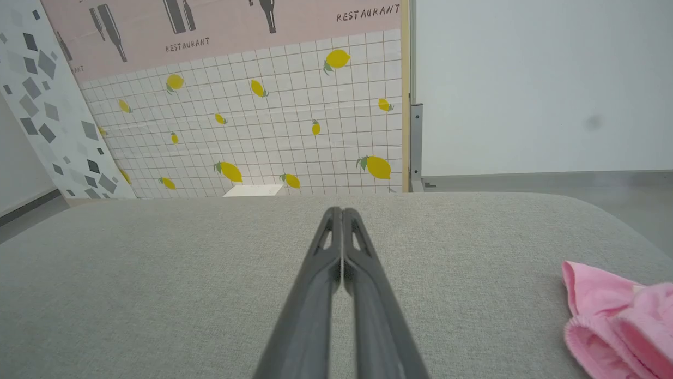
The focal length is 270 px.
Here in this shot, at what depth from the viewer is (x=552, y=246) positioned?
29.4 cm

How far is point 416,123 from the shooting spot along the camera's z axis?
0.91 m

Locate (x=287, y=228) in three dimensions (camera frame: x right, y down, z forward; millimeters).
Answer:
(-66, 53, 361)

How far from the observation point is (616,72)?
2.472ft

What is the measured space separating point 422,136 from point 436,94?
142 millimetres

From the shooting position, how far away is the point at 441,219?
35.0 centimetres

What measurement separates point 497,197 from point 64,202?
2051 mm

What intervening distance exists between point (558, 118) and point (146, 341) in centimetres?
111.9

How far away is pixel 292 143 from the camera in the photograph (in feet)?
2.91

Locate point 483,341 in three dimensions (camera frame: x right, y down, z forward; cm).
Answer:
(11.4, 11.8, 20.8)

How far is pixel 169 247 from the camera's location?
35.2cm

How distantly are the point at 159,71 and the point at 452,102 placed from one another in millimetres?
962

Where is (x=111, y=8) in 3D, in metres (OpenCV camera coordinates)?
(-0.708, -0.568, 0.797)

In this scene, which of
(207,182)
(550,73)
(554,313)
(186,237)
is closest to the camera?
(554,313)

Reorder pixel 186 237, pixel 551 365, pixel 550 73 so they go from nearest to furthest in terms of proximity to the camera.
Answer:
pixel 551 365, pixel 186 237, pixel 550 73

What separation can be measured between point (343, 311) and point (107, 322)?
236 mm

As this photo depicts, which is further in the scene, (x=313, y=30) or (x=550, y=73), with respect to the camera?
(x=550, y=73)

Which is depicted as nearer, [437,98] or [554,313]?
[554,313]

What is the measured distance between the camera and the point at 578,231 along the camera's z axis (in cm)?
31.5

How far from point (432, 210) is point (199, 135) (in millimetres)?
875

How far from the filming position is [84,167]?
1138 millimetres

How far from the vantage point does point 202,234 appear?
372 millimetres

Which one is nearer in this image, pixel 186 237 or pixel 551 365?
pixel 551 365
